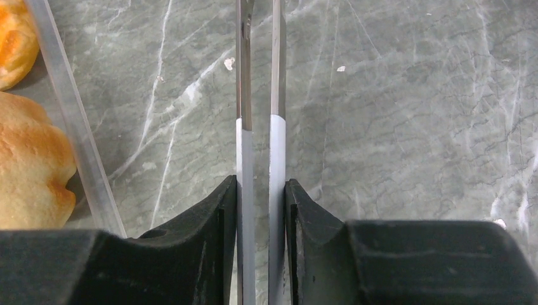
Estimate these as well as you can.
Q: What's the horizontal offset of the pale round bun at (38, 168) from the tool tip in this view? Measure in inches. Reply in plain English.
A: 4.0 in left.
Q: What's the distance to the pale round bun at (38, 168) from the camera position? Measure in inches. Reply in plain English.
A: It's roughly 4.9 in from the lens.
